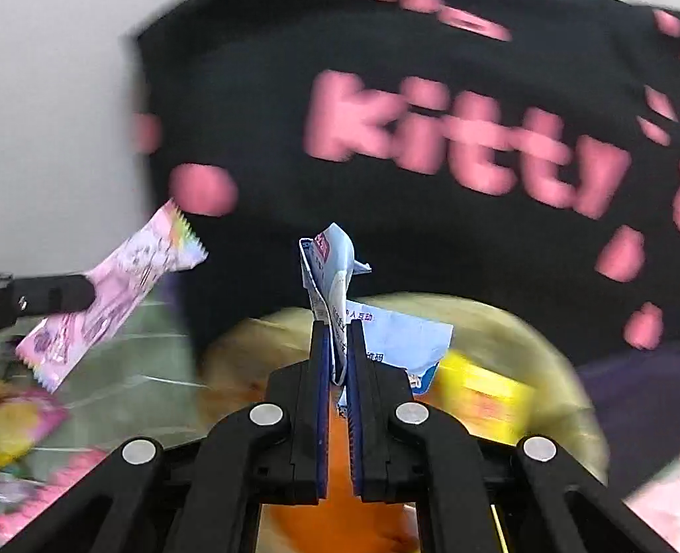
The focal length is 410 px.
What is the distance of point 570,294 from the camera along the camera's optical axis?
36.8 centimetres

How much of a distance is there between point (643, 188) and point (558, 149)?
145mm

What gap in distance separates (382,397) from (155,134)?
25.6 cm

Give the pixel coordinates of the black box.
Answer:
(439,157)

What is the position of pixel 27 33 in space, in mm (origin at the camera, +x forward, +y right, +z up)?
(232, -278, 204)

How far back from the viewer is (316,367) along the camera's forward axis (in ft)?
0.327

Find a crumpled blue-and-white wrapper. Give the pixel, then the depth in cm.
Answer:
(334, 277), 12.6 cm

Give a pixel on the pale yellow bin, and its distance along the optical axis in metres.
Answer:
[565,423], 0.196 metres

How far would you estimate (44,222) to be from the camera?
34.6 centimetres

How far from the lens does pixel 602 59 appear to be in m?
0.310

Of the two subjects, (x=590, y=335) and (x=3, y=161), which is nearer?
(x=3, y=161)

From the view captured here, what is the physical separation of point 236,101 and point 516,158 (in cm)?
21.1

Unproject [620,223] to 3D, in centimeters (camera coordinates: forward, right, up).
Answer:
(34.1, 28.4, 4.6)

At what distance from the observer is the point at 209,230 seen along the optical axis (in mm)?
271

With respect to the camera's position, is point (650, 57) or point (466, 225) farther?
point (650, 57)

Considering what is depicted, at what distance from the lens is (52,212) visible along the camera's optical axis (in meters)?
0.343

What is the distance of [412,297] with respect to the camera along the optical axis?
0.856ft

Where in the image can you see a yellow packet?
(486, 396)

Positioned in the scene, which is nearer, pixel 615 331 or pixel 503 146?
pixel 503 146

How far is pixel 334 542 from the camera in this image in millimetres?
196

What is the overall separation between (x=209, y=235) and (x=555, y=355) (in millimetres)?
238
